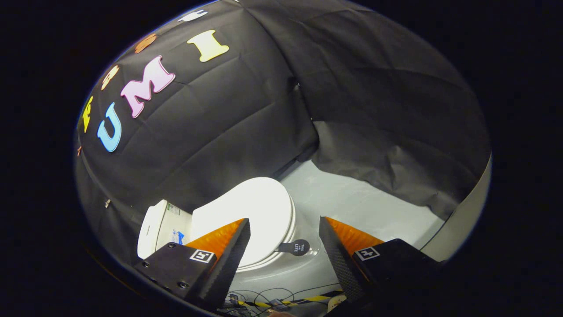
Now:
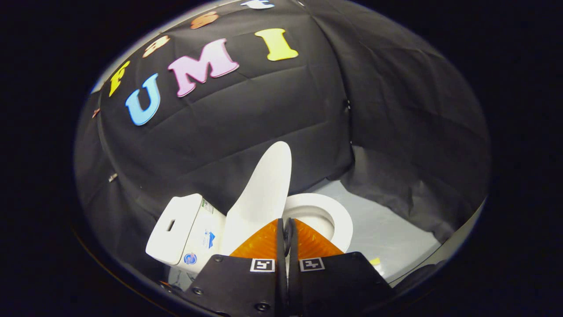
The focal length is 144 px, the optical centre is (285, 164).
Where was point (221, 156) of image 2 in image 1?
[182, 161]
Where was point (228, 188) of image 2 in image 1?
[199, 189]
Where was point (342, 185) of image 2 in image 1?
[313, 164]
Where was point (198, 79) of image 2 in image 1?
[145, 98]
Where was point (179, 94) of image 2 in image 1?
[133, 115]
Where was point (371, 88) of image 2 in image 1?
[309, 59]
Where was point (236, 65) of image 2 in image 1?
[173, 76]
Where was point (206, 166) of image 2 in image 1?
[174, 173]
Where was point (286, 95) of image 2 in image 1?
[223, 89]
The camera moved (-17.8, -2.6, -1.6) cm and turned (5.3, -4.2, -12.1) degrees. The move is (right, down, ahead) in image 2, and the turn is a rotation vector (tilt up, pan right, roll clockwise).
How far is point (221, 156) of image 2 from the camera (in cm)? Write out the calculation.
Match in image 1: (182, 161)
Lens distortion: too large to triangulate
Depth by eye ≈ 75.4 cm
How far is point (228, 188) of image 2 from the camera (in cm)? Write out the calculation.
Match in image 1: (199, 189)
Lens distortion: too large to triangulate
Depth by eye ≈ 87.6 cm
